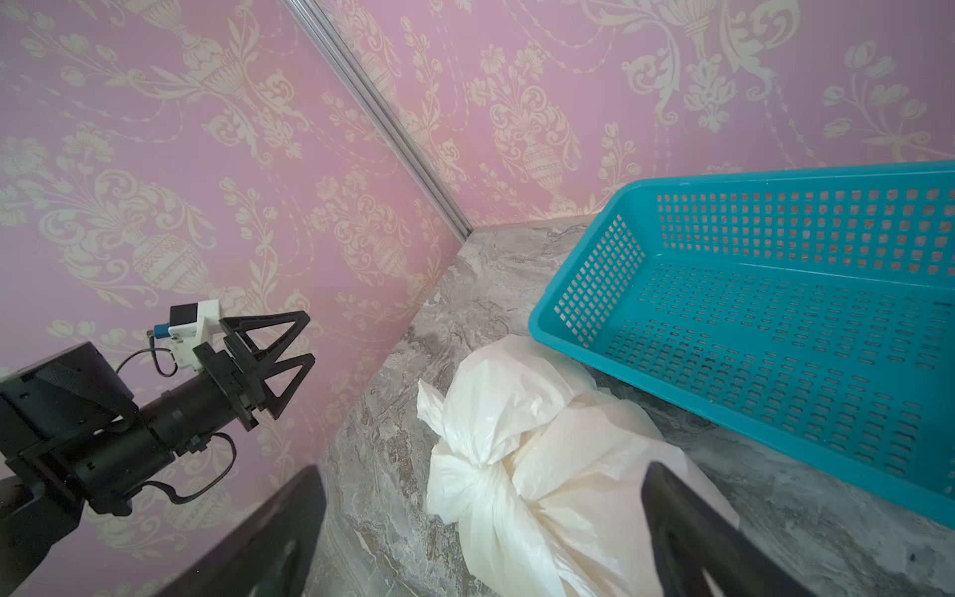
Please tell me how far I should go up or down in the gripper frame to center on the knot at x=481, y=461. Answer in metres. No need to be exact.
down 0.16 metres

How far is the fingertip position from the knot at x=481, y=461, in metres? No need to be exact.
about 0.20 metres

